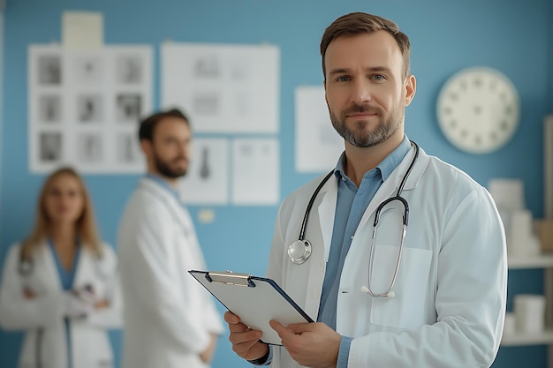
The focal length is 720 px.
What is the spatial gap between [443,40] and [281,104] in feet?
3.42

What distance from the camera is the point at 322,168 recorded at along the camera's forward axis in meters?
4.20

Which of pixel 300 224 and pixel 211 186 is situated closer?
pixel 300 224

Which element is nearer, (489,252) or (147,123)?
(489,252)

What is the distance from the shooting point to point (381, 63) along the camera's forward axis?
4.98 feet

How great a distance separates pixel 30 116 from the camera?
4016 millimetres

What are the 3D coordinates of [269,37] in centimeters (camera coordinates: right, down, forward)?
(-4, -84, 414)

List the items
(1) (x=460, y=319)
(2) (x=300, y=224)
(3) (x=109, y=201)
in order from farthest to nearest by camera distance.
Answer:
(3) (x=109, y=201) → (2) (x=300, y=224) → (1) (x=460, y=319)

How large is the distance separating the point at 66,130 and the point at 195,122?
720 millimetres

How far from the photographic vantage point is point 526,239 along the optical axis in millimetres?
4074

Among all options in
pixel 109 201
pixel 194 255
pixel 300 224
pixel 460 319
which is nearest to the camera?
pixel 460 319

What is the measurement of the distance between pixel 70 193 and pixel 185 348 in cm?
119

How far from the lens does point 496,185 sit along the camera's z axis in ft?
14.1

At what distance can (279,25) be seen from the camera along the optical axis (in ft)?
13.6

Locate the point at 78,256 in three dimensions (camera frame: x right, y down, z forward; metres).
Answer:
(-1.04, 0.38, 3.78)

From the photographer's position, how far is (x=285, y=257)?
68.0 inches

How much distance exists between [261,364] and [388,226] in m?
0.49

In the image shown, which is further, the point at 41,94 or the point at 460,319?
the point at 41,94

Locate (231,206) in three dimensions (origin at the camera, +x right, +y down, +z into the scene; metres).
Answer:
(-0.26, 0.13, 4.14)

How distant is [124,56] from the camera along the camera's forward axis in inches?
159

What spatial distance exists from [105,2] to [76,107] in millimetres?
608

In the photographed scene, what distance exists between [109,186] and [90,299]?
685mm

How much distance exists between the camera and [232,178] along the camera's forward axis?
13.6 ft
